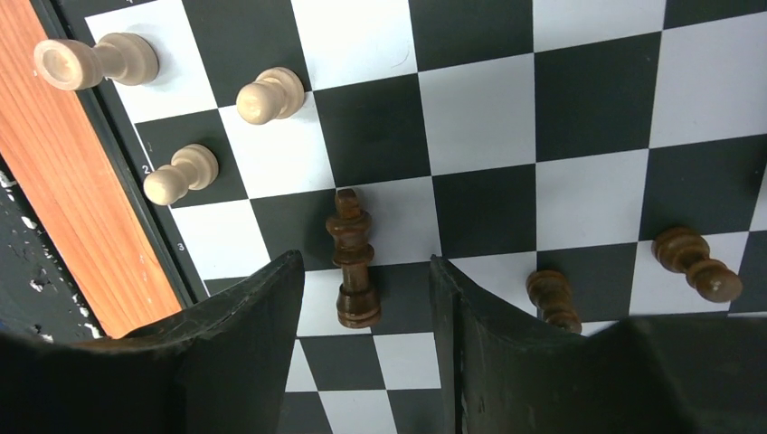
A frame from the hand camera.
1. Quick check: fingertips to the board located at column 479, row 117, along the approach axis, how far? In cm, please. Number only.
2.5
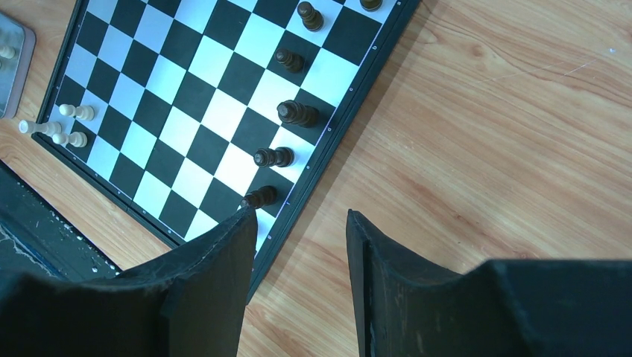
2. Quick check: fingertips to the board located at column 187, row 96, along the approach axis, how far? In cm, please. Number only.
16.4
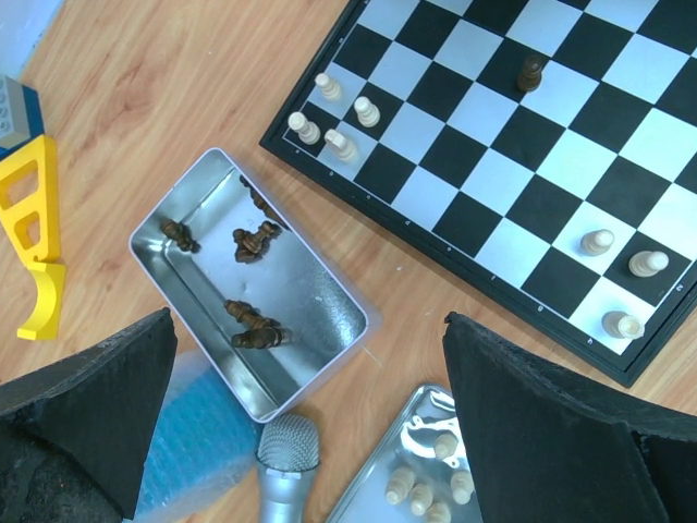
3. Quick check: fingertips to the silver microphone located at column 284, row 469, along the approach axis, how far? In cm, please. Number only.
1.7
